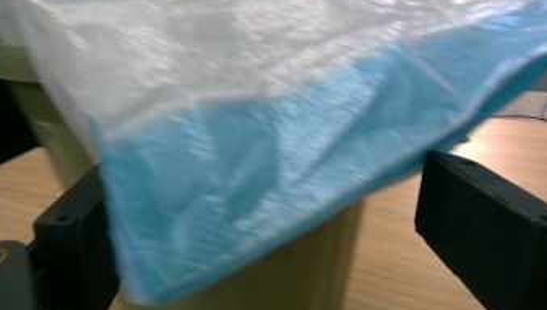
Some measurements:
Q: How far from the camera would you say the spot at x=156, y=249 is?
Options: 14.0 cm | 7.2 cm
A: 7.2 cm
Q: Estimate how far from the lens the spot at x=354, y=68 is.
Options: 9.4 cm | 18.1 cm
A: 9.4 cm
Q: Calculate the distance from the spot at x=495, y=292 to the spot at x=354, y=68.
Options: 10.8 cm | 5.9 cm | 19.6 cm | 35.7 cm
A: 5.9 cm
Q: Which is the more distant of the spot at x=461, y=57 and the spot at x=510, y=219?
Options: the spot at x=461, y=57 | the spot at x=510, y=219
A: the spot at x=461, y=57
